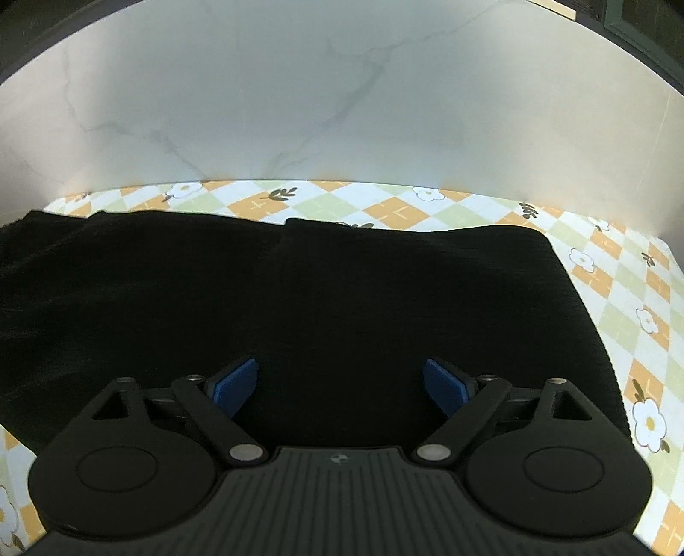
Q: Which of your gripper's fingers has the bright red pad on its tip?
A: Neither has a red pad; the pads on both fingertips are blue.
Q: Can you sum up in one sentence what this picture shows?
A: A two-fingered robot gripper is held over black fabric lying on a flowery, diamond-checked cloth in front of a pale veined wall.
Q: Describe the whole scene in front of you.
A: A black piece of fabric lies spread over a cloth patterned with orange, green and white diamonds and small white flowers. Behind it is a pale wall with grey marble-like veins. My dark gripper, with two blue-padded fingers held apart, reaches in from the bottom of the view.
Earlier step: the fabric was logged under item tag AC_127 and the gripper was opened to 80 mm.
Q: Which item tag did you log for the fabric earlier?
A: AC_127
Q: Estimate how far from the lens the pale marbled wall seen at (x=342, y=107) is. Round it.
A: around 33 cm
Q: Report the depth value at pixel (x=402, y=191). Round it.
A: around 37 cm
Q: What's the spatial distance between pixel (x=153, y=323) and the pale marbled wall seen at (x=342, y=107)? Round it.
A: around 30 cm
